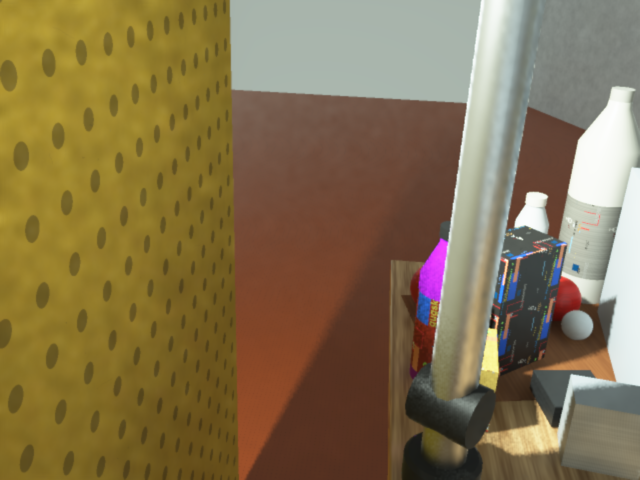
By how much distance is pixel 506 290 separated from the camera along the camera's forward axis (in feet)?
2.431

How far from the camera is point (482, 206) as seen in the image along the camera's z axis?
19.84 inches

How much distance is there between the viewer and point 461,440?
1.871 feet

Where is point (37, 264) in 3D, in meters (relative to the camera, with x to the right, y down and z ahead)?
(-0.201, 0.017, 0.465)

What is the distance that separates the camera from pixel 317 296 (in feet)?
7.297

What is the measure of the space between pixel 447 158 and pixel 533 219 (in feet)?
9.427

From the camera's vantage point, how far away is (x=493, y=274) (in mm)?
531

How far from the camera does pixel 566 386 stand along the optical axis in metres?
0.740

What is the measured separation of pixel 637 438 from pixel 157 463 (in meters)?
0.529

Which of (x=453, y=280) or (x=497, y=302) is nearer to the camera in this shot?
(x=453, y=280)

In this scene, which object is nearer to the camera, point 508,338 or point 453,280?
point 453,280

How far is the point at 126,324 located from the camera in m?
0.647

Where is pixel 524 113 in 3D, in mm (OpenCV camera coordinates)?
(151, -94, 483)

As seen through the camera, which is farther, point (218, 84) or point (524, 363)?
point (218, 84)

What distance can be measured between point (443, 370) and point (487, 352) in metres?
0.155

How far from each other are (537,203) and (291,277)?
144.7cm

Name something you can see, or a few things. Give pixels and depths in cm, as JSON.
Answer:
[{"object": "bottle", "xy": [599, 193], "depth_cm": 91.1}]

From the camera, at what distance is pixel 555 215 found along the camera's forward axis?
300.9 centimetres
